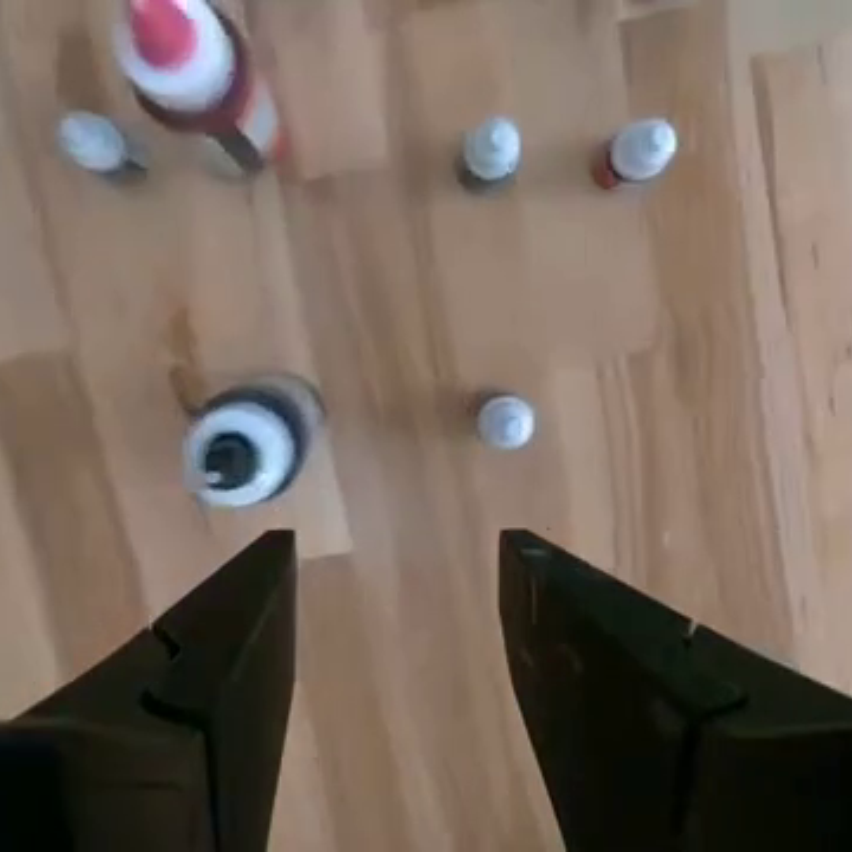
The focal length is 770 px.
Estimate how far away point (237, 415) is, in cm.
20.8
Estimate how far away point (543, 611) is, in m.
0.086
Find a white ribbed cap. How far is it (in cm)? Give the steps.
Location: (642, 152)
Edge pixels: (614, 164), (675, 134)
Size in pixels = √((675 − 614)² + (164 − 134)²) = 68 px
True size ≈ 2.0 cm
Depth = focal length × true size / size in pixels = 770 × 2.0 / 68 = 22.6 cm
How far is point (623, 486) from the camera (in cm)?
30.2
